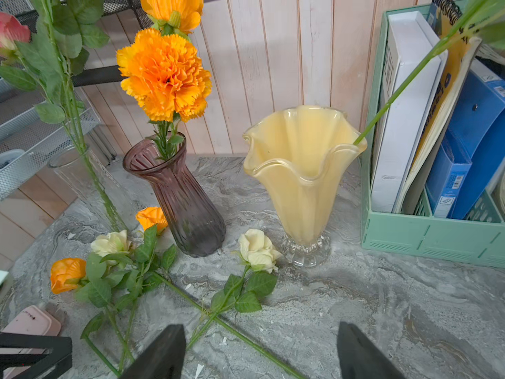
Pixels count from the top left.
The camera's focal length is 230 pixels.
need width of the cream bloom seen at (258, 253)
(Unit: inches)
2.1 in
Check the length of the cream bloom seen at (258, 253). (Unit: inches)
3.2 in
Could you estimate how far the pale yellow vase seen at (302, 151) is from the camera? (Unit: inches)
13.4 in
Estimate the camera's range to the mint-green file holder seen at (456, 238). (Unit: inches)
13.4 in
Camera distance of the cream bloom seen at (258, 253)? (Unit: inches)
15.6 in
